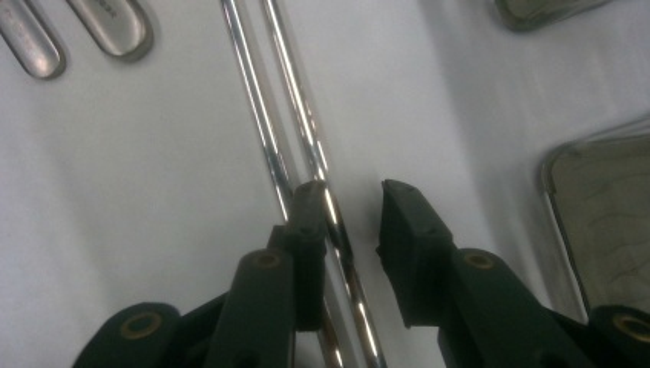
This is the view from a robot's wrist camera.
Could you estimate how far the spot at (x=37, y=345) is from the camera (inches)? Number only.
4.5
Camera-to-spot at (x=544, y=54) range (inches)? Number only.
4.5
Between the spot at (x=388, y=347) and the spot at (x=135, y=284), what's the distance (inches)? Number only.
3.6
I'm wondering how far the spot at (x=249, y=212) is from the spot at (x=567, y=109). (Unit: inches) Number only.
4.6
Give the depth of the spot at (x=290, y=151) relative to the camera. (Unit: inches) Number only.
4.5
